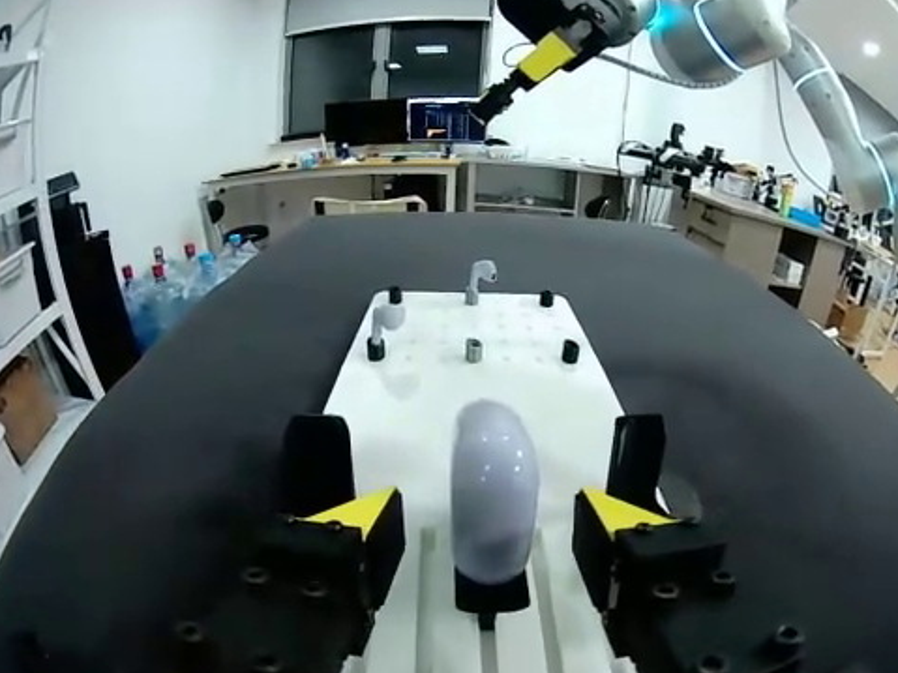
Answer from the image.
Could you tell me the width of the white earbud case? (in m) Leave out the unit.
0.022
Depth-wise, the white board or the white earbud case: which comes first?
white earbud case
